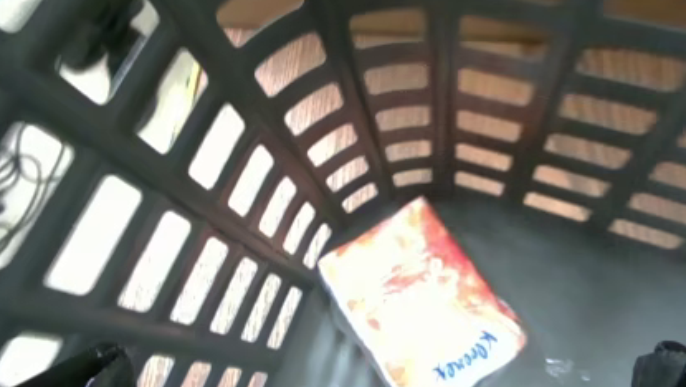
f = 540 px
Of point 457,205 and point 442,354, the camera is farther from point 457,205.
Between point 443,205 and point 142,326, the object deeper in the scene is point 443,205.
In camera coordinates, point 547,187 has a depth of 21 centimetres.
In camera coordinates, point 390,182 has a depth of 24 centimetres.
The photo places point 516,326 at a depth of 20 centimetres.
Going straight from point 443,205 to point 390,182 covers 3 centimetres.
